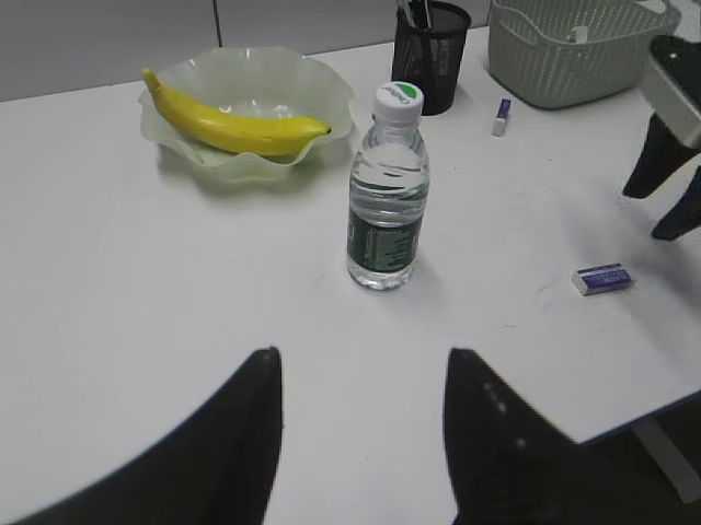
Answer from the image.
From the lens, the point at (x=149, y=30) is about 631 mm away.
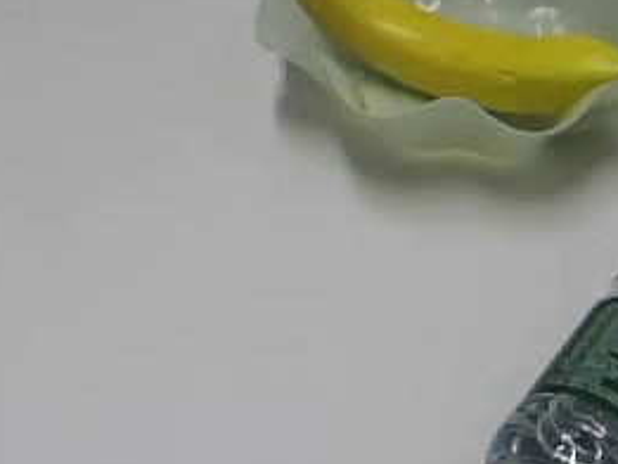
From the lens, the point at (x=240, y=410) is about 452 mm away.
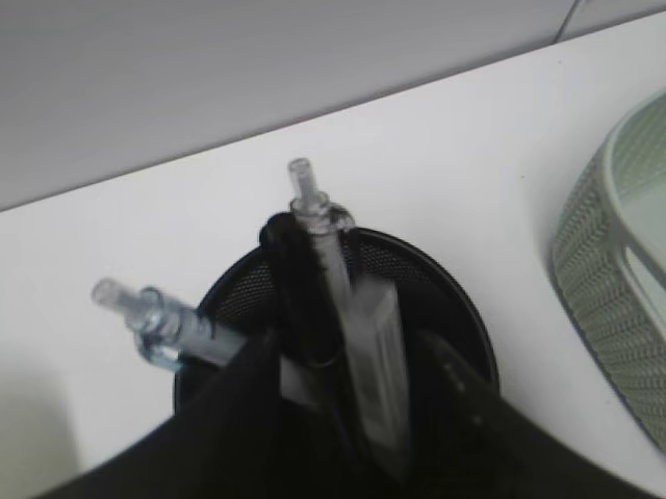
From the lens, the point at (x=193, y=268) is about 246 mm away.
